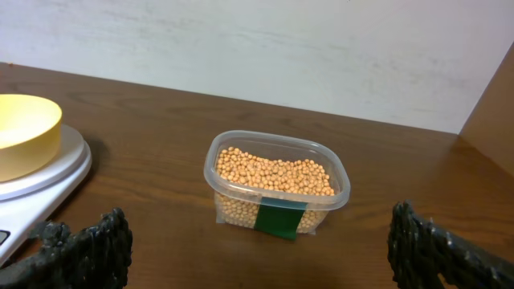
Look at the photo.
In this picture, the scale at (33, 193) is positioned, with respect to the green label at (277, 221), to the left.
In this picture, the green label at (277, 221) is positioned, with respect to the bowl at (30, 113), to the right.
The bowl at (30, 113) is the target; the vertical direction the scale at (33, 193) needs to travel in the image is up.
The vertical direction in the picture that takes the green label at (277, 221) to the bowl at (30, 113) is up.
